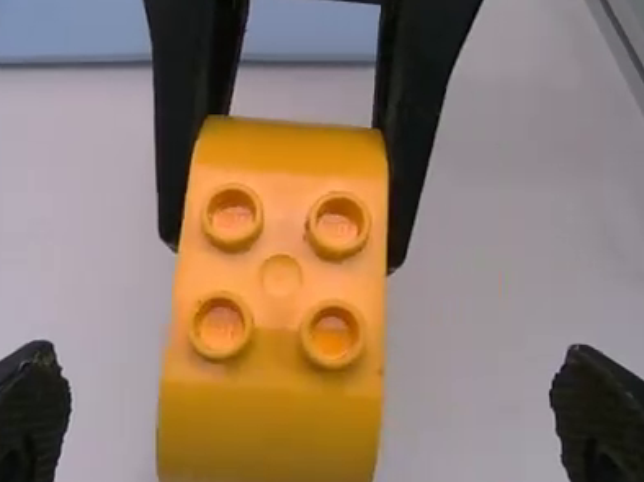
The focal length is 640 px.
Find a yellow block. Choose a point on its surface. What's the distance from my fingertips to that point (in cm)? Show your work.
Where the fingertips would meet: at (306, 378), depth ≈ 9.5 cm
Yellow block: at (273, 368), depth ≈ 8.9 cm
Ahead = object depth - fingertip depth = 8.9 - 9.5 = -0.6 cm
Right of the fingertips ≈ -0.5 cm
Down from the fingertips ≈ -0.4 cm
Straight-line distance = √(ahead² + right² + down²) = √((-0.6)² + (-0.5)² + (-0.4)²) = 0.9 cm
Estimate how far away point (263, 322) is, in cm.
9.1
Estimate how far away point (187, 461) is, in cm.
8.9
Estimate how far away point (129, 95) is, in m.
0.47
